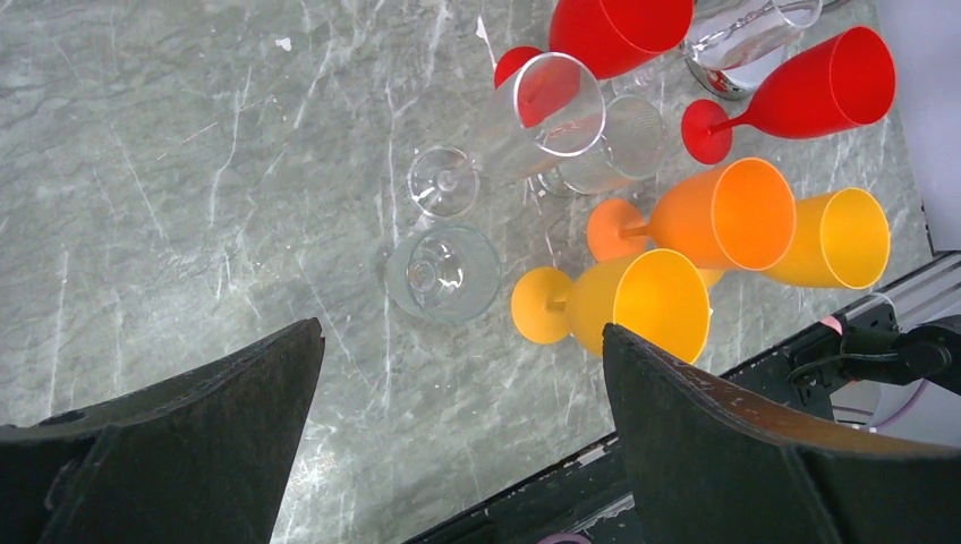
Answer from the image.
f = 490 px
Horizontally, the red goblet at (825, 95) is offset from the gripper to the right.
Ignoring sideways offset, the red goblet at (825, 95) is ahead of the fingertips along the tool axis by 283 millimetres.
